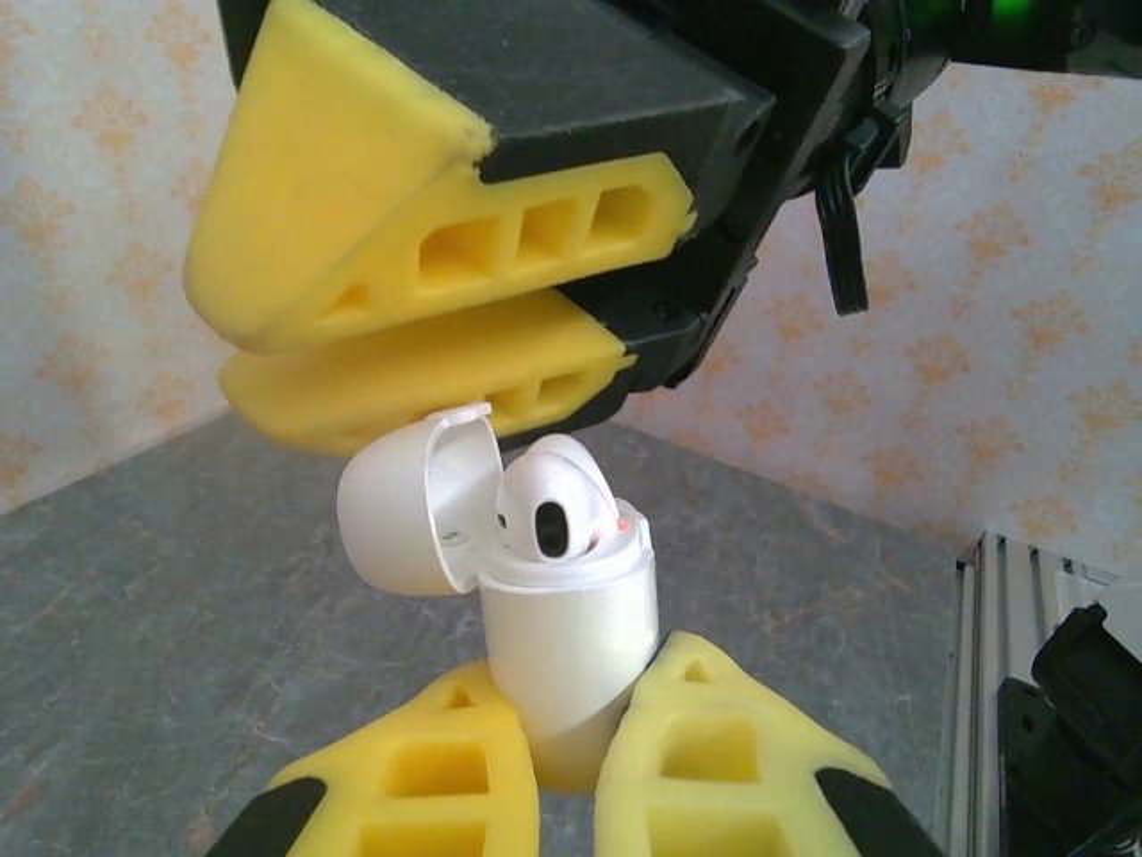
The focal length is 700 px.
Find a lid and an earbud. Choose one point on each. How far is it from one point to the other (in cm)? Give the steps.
Lid: pixel (418, 490), depth ≈ 7.6 cm
Earbud: pixel (557, 507), depth ≈ 7.7 cm
Offset in the image plane ≈ 1.5 cm
Depth offset = 7.7 − 7.6 = 0.1 cm
Distance = √(offset in the image plane² + depth offset²) = √(1.5² + 0.1²) = 1.5 cm
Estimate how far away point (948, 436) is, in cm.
69.2
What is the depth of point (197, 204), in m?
0.640
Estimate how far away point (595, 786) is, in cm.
7.8
